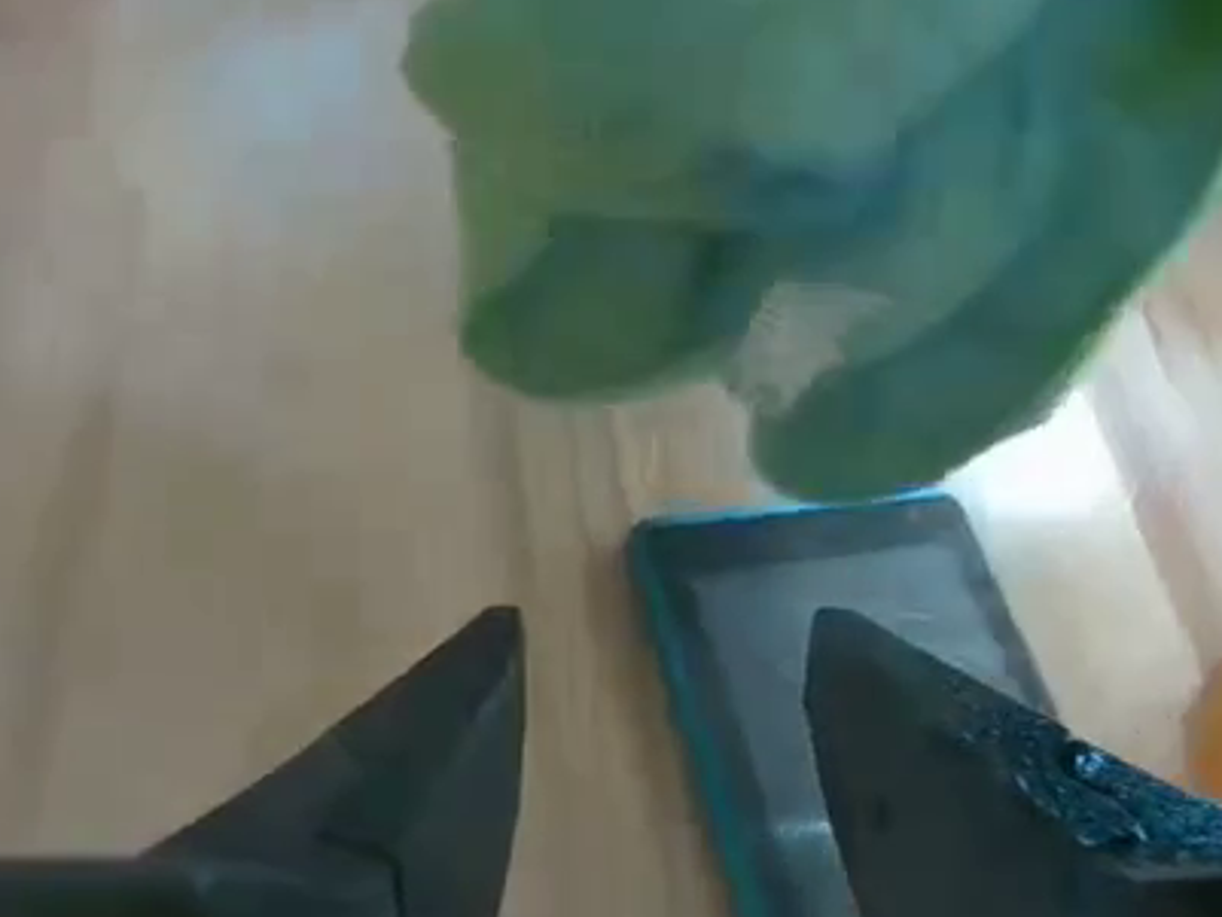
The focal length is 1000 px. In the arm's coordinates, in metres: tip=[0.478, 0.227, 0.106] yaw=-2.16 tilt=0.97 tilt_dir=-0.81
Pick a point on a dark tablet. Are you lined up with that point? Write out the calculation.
Dark tablet: at (735, 574)
Going straight down, the gripper lands at: (485, 870)
Offset right in the picture ~ 0.058 m
Offset up in the picture ~ 0.075 m
Picture right, in the arm's axes = (cos(yaw), sin(yaw)) = (cos(-2.16), sin(-2.16)) = (-0.556, -0.831)
Picture up, in the arm's axes = (-sin(yaw), cos(yaw)) = (0.831, -0.556)
Move = offset right * picture right + offset up * picture up = 0.058 * (-0.556, -0.831) + 0.075 * (0.831, -0.556) = (0.030, -0.090) m
New position = tip + move = (0.478, 0.227) + (0.030, -0.090) = (0.508, 0.137) m
Length of the move = sqrt(0.030**2 + (-0.090)**2) = 0.095 m
Lined up (within 0.02 m)? 0.095 >= 0.02, so no
